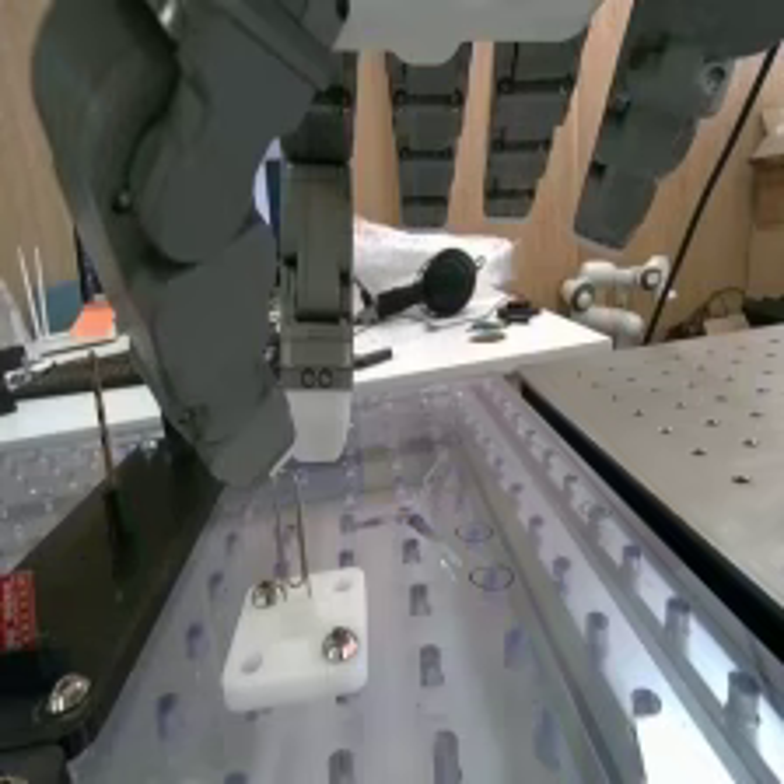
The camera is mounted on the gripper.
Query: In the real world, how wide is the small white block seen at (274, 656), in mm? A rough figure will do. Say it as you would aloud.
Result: Twenty-seven millimetres.
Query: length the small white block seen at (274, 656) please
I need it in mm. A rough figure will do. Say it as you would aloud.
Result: Thirty-nine millimetres.
